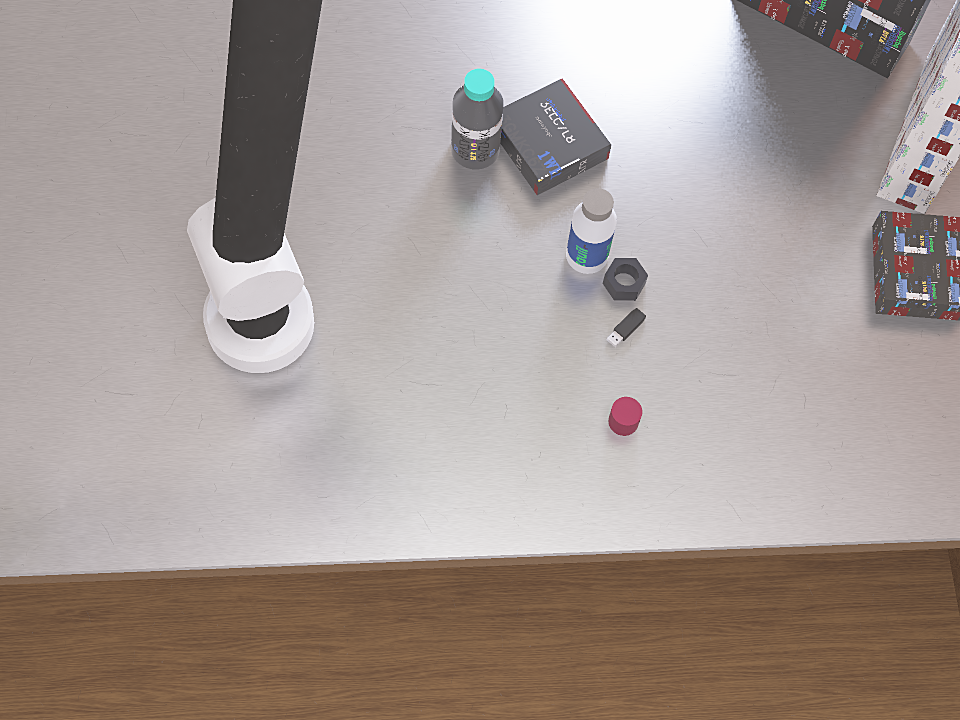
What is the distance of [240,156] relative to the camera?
120.4 centimetres

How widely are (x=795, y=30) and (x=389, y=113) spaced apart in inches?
18.33

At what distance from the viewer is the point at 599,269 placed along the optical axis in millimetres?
1559

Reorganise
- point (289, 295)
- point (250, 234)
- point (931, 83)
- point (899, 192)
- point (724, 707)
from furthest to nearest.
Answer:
point (724, 707)
point (899, 192)
point (931, 83)
point (289, 295)
point (250, 234)

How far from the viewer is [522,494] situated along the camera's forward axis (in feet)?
4.79

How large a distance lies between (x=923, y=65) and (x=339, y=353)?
72.9 centimetres

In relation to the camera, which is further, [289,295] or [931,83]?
[931,83]

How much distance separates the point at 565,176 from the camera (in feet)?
5.23

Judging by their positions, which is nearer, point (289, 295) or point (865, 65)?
point (289, 295)

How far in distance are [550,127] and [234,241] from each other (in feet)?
1.41

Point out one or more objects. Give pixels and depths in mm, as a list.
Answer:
- nut (629,269): 1551 mm

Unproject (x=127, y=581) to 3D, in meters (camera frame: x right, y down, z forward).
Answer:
(-0.547, 0.344, 2.354)

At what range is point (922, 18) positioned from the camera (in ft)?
5.60

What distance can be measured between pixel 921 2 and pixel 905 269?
27.5 centimetres

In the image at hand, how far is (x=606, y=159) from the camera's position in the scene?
1.61 metres

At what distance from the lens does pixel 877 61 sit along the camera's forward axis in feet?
5.44

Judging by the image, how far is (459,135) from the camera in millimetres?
1559

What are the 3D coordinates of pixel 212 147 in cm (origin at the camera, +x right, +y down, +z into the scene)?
(-28.3, -22.5, 160.5)
